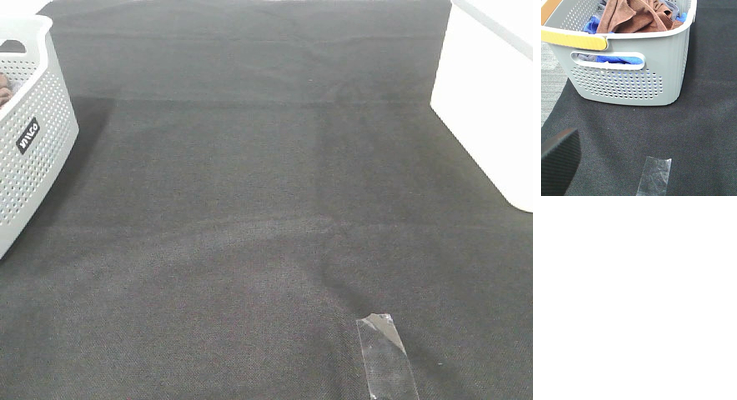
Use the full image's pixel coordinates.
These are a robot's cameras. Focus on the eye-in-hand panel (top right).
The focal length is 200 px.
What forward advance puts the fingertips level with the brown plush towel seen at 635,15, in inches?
15.0 in

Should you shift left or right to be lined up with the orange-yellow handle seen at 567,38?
left

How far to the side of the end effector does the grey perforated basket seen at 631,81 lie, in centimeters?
left by 4.5 cm

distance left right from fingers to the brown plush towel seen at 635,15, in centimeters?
left by 4.5 cm

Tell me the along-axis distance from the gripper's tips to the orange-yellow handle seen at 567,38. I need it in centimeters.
20.3 cm

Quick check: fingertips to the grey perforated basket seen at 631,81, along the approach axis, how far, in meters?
0.242 m

